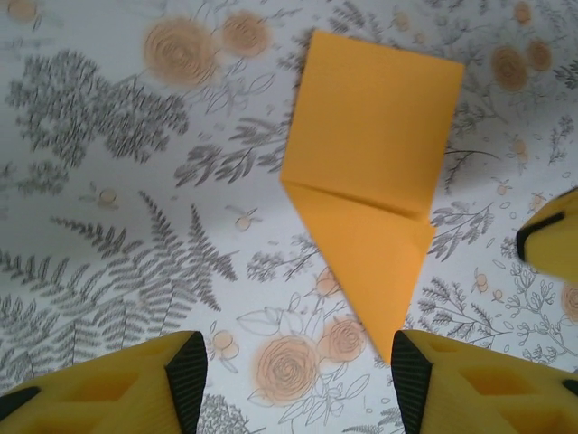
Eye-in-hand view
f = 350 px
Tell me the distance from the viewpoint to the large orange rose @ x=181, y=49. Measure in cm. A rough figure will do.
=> 20
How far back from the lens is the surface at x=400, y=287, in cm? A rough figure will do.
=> 23
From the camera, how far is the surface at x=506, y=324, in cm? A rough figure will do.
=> 27
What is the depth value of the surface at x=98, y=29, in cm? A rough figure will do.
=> 19
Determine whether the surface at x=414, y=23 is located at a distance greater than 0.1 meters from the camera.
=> yes
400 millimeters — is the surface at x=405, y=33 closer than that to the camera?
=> yes
